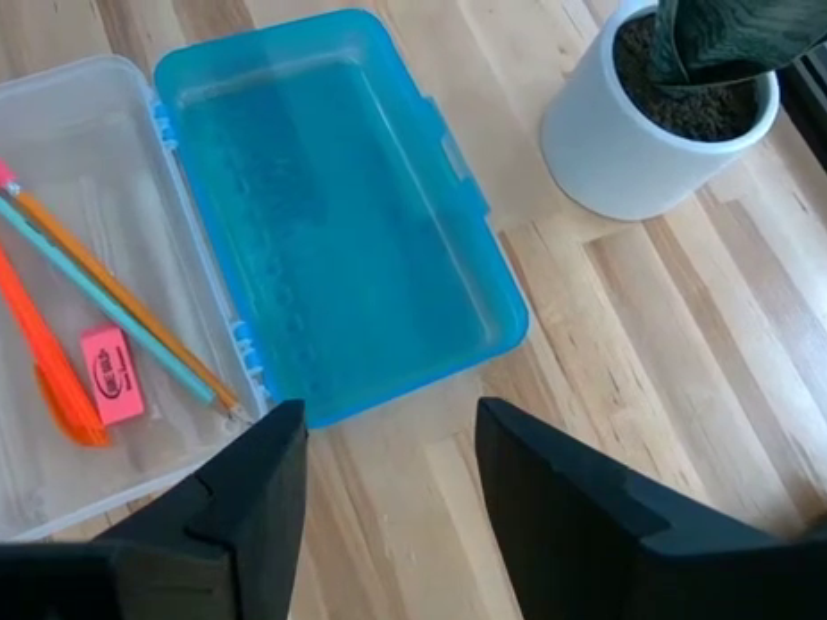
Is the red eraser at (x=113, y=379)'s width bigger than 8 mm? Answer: Yes
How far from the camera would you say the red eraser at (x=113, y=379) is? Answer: Roughly 27.7 cm
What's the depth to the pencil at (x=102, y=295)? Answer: Roughly 28.8 cm
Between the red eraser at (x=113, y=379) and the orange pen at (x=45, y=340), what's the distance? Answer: Roughly 3.9 cm
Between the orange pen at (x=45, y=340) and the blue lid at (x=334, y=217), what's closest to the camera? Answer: The orange pen
